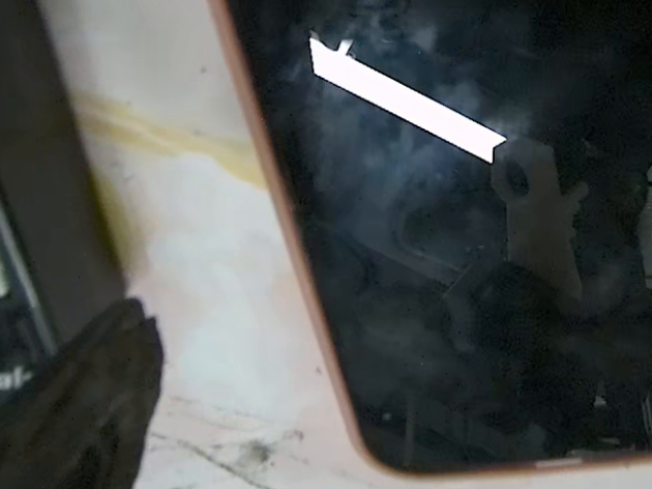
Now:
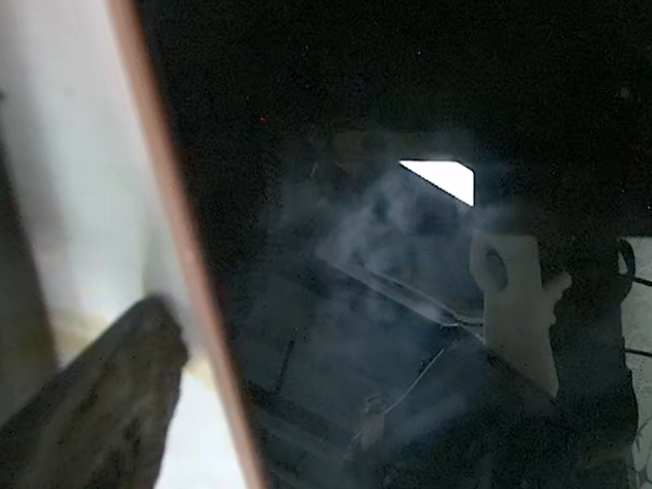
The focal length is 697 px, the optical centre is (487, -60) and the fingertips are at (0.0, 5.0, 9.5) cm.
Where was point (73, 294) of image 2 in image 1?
[88, 73]
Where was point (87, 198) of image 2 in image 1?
out of view
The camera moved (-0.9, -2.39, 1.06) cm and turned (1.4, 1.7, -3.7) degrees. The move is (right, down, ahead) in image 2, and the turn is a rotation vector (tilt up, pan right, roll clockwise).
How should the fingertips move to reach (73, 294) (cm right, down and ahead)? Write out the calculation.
Same point in image 1: (88, 73)
Lens distortion: small
Without the rotation = (88, 73) rotated by (-1.4, -1.7, 3.7) degrees = (50, 66)
Shift in y = 66 - 294 = -228 px
Pixels from centre = 66 - (-60) = 126 px
Depth = (focal length · move down - pixels from centre · move ahead) / shift = (697 · (-2.39) - 126 · 1.06) / (-228) = (-1665.83 - 133.56) / (-228) = -1799.39 / (-228) = 7.9 cm
Right of the camera ≈ -4.7 cm
Down from the camera ≈ 3.8 cm
From the fingertips = (right, down, depth) - fingertips = (-4.7, 3.8, 7.9) - (0.0, 5.0, 9.5) = (-4.7, -1.2, -1.6) cm
Is that point where the fingertips would close? no
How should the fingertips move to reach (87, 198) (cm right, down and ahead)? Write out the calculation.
Same point in image 1: out of view, so can't triangulate
Depth ≈ 7.8 cm
Right of the camera ≈ -4.5 cm
Down from the camera ≈ 2.7 cm
From the fingertips = (right, down, depth) - fingertips = (-4.5, 2.7, 7.8) - (0.0, 5.0, 9.5) = (-4.5, -2.3, -1.7) cm
Is that point where the fingertips would close? no
